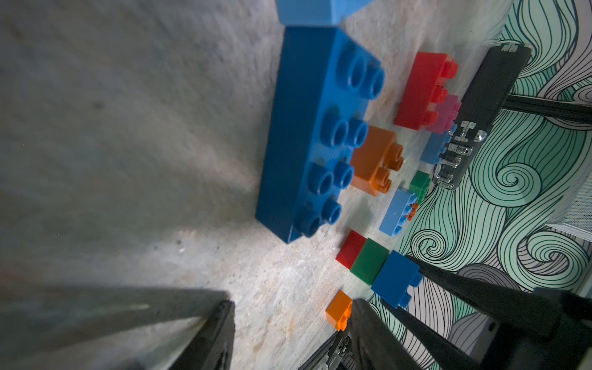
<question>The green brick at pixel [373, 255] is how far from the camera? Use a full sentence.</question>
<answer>In this image, the depth of the green brick at pixel [373, 255] is roughly 17.4cm.</answer>
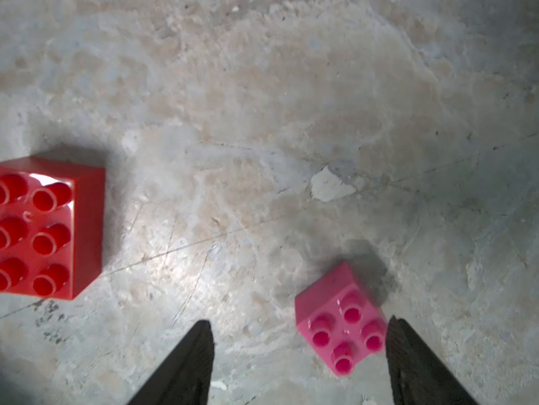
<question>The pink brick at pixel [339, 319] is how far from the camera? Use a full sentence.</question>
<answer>In this image, the depth of the pink brick at pixel [339, 319] is roughly 12.3cm.</answer>
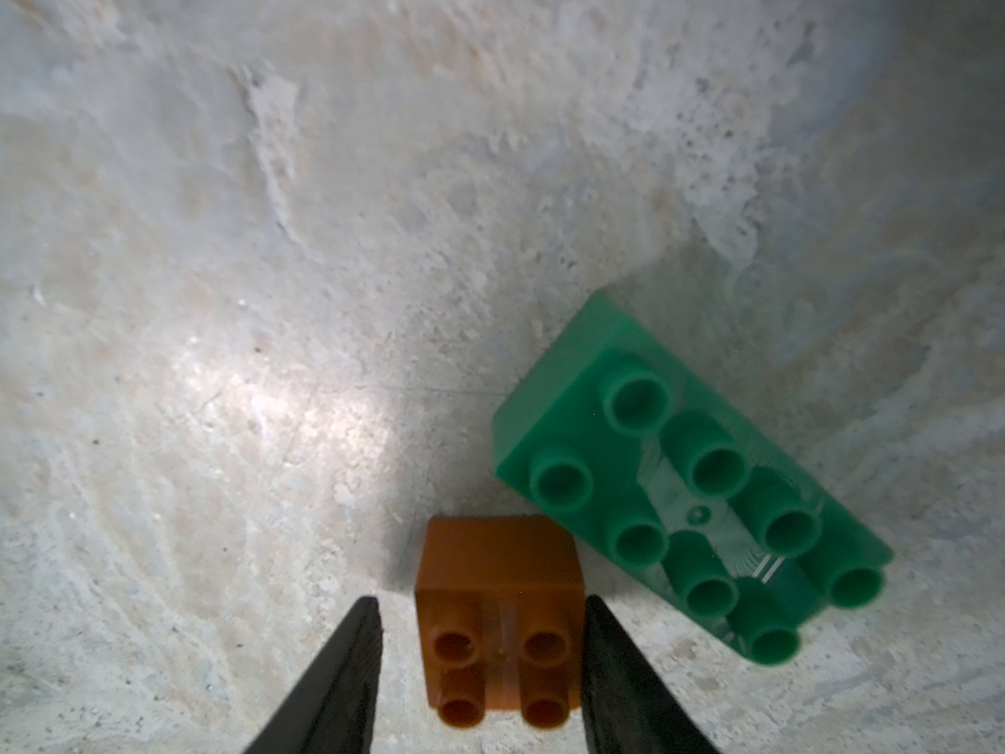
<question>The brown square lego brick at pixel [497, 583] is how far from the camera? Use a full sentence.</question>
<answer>In this image, the depth of the brown square lego brick at pixel [497, 583] is roughly 7.7cm.</answer>
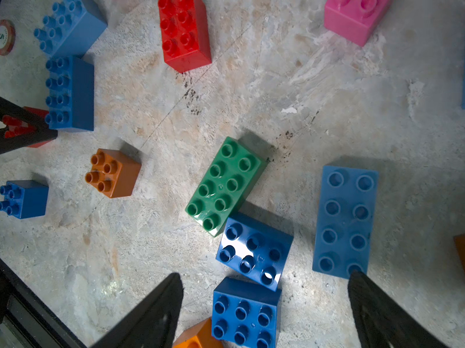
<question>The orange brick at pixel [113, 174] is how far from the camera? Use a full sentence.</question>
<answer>In this image, the depth of the orange brick at pixel [113, 174] is roughly 17.0cm.</answer>
